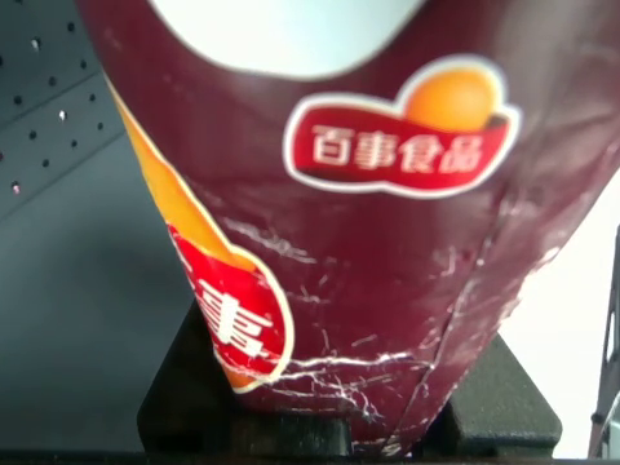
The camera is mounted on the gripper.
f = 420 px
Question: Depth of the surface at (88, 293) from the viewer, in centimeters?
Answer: Somewhere near 24.3 centimeters.

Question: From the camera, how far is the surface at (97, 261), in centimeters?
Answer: That's 25.9 centimeters.

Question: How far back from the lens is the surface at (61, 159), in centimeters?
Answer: It's about 28.4 centimeters away.

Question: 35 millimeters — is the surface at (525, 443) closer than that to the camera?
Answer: No.

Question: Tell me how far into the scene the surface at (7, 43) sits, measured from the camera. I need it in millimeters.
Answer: Approximately 219 millimeters.

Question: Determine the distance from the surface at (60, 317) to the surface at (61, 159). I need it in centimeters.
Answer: Approximately 11.7 centimeters.

